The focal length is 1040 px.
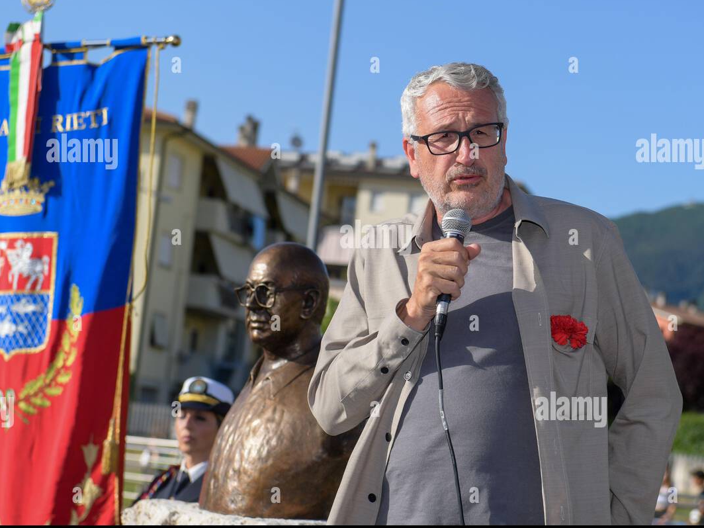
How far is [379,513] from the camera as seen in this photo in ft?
9.14

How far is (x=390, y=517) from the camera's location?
2734 mm

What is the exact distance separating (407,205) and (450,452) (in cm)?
5273

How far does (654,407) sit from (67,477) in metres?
4.76

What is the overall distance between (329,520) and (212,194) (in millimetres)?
43717

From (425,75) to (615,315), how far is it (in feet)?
2.86

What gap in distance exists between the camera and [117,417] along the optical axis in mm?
6723

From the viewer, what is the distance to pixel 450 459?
2.67 m

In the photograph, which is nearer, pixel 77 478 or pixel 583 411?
pixel 583 411

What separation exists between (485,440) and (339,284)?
121 feet

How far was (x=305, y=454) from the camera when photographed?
3.94 metres

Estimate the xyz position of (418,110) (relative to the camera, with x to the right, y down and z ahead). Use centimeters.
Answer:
(19, -44, 298)

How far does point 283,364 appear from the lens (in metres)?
4.29

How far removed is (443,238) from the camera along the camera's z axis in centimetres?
267

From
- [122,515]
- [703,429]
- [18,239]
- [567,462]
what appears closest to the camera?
[567,462]

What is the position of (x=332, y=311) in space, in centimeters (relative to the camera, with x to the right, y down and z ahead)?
(-36, 88, 1949)

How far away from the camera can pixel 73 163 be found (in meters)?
7.17

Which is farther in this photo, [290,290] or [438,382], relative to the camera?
[290,290]

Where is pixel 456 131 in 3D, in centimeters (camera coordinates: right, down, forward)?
(29, -37, 289)

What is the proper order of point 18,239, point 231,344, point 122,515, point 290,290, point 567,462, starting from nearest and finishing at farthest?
point 567,462, point 290,290, point 122,515, point 18,239, point 231,344

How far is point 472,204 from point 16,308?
4916 mm

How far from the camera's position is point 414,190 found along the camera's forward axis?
55552mm

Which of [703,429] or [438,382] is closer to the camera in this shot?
[438,382]
